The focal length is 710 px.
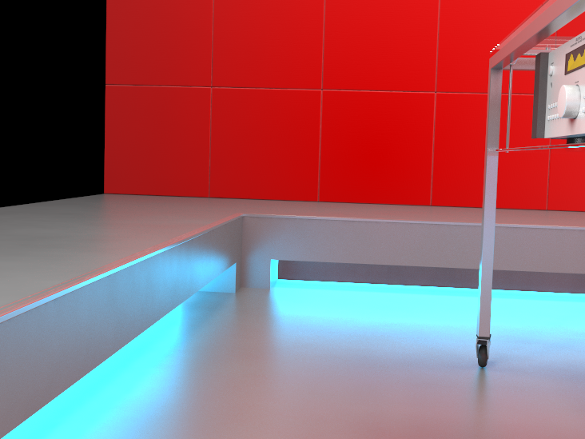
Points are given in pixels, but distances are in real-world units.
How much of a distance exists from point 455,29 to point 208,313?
177 cm

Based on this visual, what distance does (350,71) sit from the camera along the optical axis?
122 inches

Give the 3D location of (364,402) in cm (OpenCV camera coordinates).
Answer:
(13, 34, 132)

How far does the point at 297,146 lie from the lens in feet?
10.4

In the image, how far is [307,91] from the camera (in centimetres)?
314

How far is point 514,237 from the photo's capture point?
2.31 meters

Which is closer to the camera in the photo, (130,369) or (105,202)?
(130,369)

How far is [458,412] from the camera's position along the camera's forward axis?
4.22 ft

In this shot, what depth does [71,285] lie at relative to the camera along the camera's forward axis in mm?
1053

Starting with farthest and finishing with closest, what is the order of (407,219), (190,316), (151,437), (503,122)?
(503,122), (407,219), (190,316), (151,437)

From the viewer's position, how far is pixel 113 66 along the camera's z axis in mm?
3231

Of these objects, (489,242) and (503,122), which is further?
(503,122)

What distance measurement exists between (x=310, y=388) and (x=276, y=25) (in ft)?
6.90

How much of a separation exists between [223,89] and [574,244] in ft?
5.44

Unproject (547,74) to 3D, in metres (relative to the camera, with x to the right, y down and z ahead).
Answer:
(0.42, -0.24, 1.16)

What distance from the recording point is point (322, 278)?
260 centimetres

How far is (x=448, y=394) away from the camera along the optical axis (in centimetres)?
138

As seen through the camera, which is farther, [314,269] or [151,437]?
[314,269]

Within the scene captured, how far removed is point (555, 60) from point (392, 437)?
0.66m

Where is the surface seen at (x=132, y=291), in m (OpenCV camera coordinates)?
(-0.30, 0.13, 1.32)

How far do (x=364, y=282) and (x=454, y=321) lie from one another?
605 mm

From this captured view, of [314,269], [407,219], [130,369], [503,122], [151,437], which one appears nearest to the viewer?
[151,437]

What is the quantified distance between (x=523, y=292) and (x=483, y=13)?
1.27m
